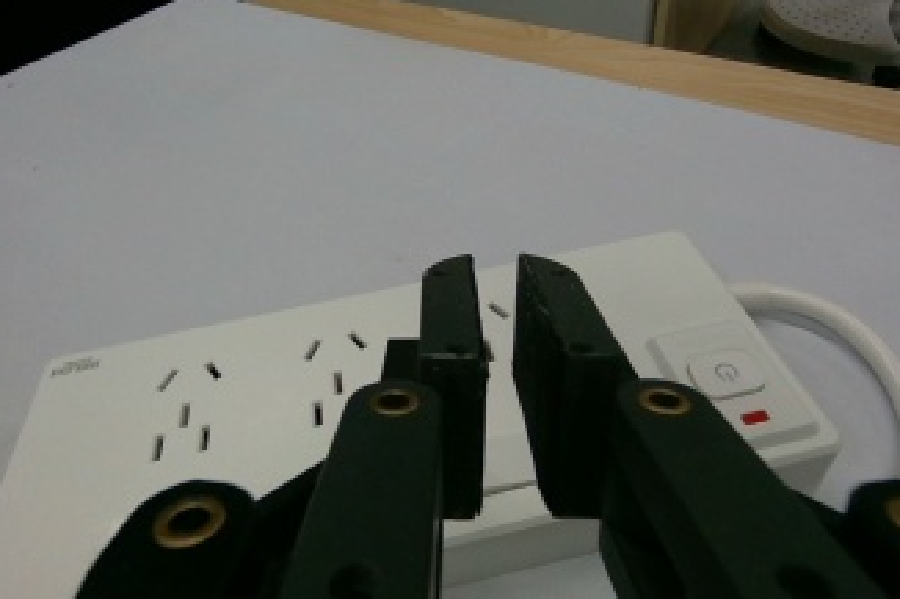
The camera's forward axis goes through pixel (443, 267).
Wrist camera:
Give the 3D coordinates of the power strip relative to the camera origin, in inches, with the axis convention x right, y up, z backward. -2.6, -1.5, -6.7
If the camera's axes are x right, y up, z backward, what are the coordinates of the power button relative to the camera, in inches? 2.9, -1.1, -6.2
